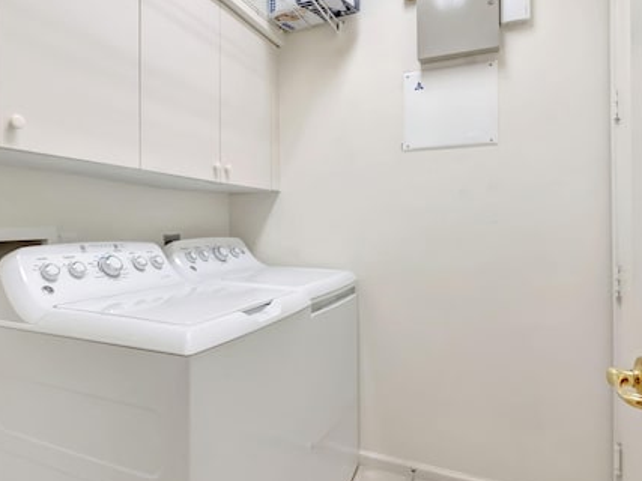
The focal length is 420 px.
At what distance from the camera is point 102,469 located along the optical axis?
2.71ft

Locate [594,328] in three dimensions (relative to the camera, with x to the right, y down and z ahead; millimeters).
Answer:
(1059, 352, 1719)

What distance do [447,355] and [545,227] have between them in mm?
666

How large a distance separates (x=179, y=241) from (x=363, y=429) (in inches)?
49.4

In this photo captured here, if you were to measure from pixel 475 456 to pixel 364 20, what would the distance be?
2.05 m

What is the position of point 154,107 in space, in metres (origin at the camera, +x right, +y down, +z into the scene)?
(-0.54, -0.42, 1.32)

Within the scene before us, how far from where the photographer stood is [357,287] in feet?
6.62

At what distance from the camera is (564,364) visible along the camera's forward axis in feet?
5.74

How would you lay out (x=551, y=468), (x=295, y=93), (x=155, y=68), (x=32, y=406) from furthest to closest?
1. (x=295, y=93)
2. (x=551, y=468)
3. (x=155, y=68)
4. (x=32, y=406)

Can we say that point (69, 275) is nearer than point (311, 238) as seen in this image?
Yes

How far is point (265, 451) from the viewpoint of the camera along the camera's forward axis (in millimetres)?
1031

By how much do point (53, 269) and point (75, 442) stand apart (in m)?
0.46

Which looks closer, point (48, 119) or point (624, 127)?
point (48, 119)

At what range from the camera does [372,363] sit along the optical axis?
2.00 meters

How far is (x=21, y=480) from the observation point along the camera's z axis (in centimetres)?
92

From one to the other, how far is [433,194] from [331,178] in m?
0.49

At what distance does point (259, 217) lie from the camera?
224 centimetres

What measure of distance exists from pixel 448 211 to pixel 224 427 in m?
1.40

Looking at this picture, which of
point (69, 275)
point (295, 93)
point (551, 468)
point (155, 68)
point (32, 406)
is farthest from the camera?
point (295, 93)

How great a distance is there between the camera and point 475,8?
1822 millimetres

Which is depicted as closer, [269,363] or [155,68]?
[269,363]

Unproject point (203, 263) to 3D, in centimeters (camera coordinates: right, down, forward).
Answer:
(-50, 10, 172)

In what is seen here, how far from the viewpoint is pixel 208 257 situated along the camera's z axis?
1.78m
